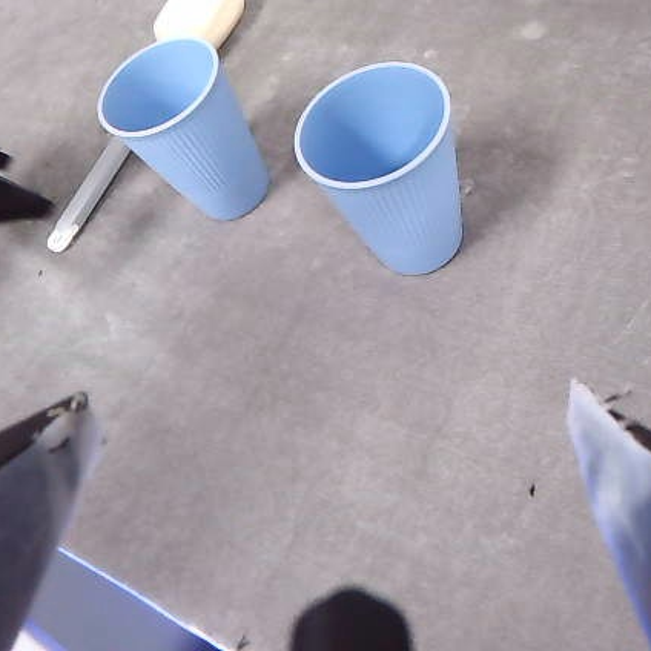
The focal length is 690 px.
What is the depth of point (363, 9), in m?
0.565
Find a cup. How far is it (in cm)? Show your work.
Position in the image: (375, 143)
Opposite edges: (366, 66), (387, 266)
Size in pixels = sqrt((387 - 366)**2 + (266 - 66)**2) = 201 px
Actual size ~ 11.6 cm
Distance = focal length * actual size / size in pixels = 690 * 11.6 / 201 = 39.8 cm
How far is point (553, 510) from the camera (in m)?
0.331
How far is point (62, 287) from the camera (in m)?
0.518
